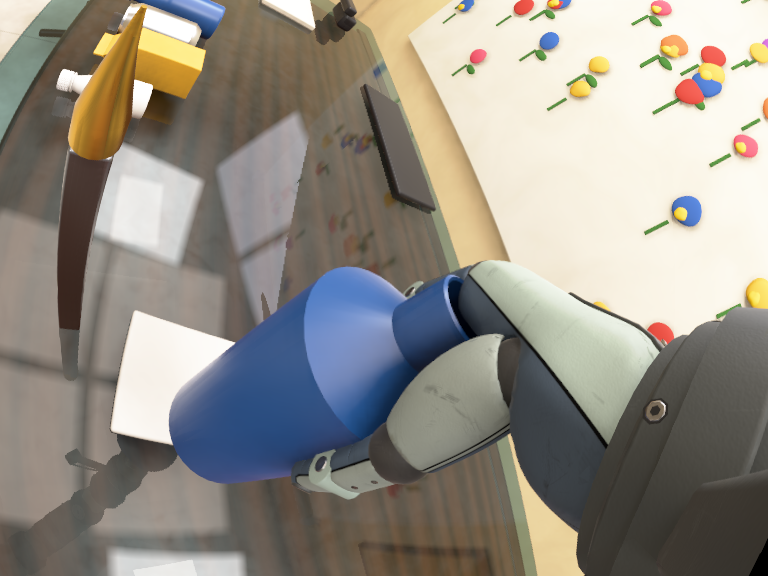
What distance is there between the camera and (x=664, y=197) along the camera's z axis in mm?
1100

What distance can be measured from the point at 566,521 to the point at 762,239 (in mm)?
1528

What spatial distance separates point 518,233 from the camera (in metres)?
1.528

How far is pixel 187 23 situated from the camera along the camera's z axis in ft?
1.229

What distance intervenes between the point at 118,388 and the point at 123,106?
0.244m

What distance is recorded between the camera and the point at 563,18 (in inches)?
54.74

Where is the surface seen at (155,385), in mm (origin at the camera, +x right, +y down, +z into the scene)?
(-195, 83, 268)

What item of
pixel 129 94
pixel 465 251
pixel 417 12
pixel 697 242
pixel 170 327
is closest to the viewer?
pixel 129 94

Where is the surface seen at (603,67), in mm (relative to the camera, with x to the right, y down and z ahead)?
(980, -985, 1247)

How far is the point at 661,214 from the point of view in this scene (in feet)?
3.635

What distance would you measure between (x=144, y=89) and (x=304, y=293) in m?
0.392

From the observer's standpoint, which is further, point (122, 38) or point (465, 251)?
point (465, 251)

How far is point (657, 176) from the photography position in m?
1.119

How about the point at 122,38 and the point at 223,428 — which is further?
the point at 223,428

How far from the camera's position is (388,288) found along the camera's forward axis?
0.435 feet

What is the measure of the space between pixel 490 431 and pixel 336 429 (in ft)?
0.151

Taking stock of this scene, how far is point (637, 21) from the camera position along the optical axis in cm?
112.0

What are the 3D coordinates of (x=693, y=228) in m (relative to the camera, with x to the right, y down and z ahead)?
(1.137, -0.219, 1.017)

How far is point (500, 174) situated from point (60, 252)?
1.709m

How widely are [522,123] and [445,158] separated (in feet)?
1.584

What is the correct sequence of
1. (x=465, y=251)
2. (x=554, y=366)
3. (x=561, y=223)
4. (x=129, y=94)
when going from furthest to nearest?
1. (x=465, y=251)
2. (x=561, y=223)
3. (x=129, y=94)
4. (x=554, y=366)

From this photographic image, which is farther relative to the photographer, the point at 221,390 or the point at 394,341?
the point at 221,390

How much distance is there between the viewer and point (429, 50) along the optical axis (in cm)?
199.1
